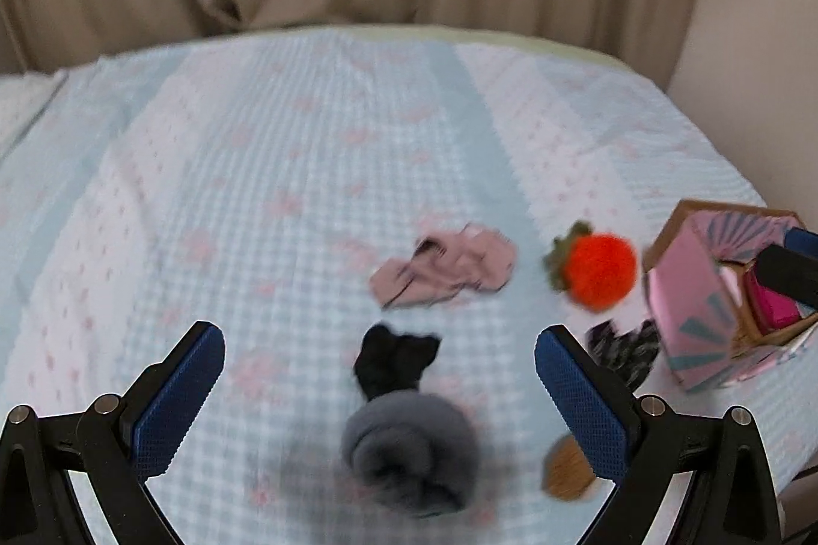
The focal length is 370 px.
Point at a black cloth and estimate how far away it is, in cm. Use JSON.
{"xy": [393, 365], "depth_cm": 25.9}
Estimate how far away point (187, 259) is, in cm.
34.0
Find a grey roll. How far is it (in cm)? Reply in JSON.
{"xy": [412, 452], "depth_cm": 17.6}
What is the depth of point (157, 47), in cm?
78.6
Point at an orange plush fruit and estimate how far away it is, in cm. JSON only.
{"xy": [601, 268], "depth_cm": 29.4}
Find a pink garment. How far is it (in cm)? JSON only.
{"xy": [445, 265], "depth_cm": 32.2}
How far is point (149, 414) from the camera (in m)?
0.06
